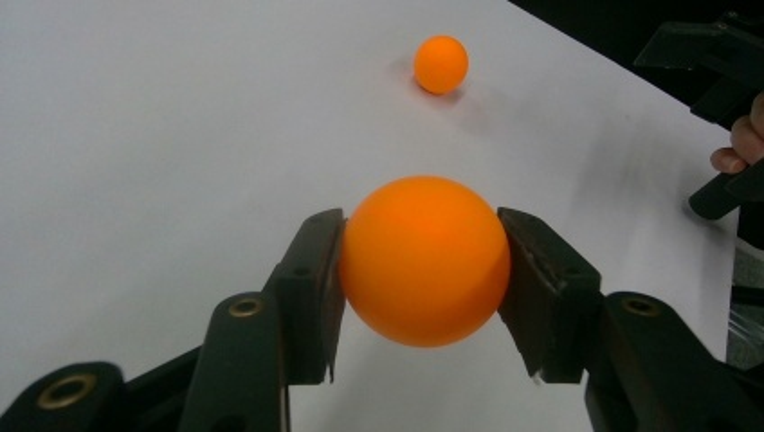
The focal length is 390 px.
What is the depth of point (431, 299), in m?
0.071
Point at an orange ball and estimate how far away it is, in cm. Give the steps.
Position in the image: (426, 245)
Endpoints: (339, 261), (509, 261)
Span in the image = 509 - 339 = 170 px
Physical span ~ 3.4 cm
Distance = focal length * physical span / span in the image = 390 * 3.4 / 170 = 7.8 cm
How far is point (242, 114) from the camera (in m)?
0.238
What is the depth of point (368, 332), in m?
0.183
